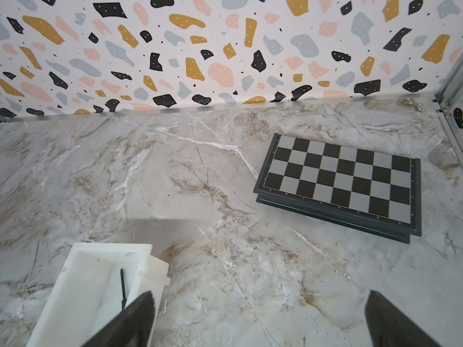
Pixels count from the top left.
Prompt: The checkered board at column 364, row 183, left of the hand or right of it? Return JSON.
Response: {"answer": "right"}

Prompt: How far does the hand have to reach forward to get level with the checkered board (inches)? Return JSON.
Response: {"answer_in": 9.6}

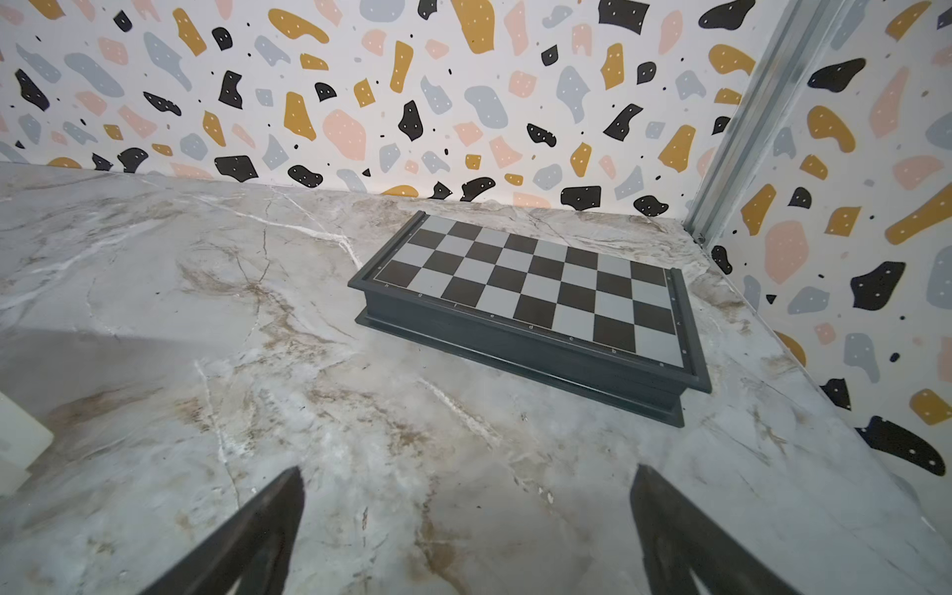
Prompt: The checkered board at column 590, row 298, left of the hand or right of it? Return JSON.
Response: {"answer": "right"}

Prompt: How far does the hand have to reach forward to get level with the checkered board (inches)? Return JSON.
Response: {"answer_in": 6.5}

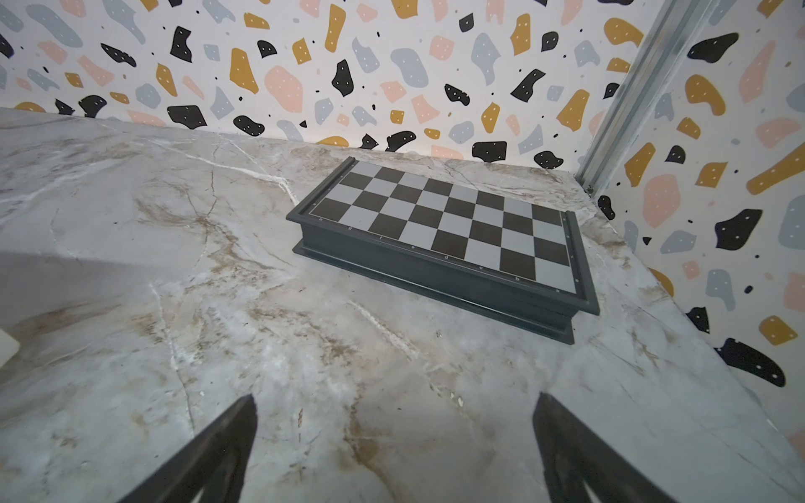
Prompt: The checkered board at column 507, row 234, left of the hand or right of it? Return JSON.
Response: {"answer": "right"}

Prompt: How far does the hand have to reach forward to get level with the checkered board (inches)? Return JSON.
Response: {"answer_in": 6.5}

